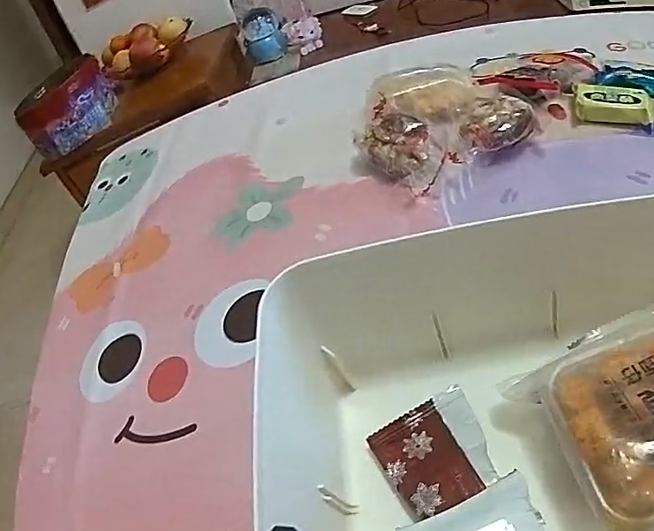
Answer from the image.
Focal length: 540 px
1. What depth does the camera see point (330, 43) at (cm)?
Close to 135.6 cm.
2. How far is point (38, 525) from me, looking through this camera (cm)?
Estimated at 31.8 cm.
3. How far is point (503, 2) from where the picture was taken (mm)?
It's 1286 mm away.
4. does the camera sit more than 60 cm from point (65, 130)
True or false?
true
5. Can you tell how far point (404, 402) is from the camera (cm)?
It's roughly 27.3 cm from the lens.
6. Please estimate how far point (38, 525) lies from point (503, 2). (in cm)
Looks like 145.7 cm.
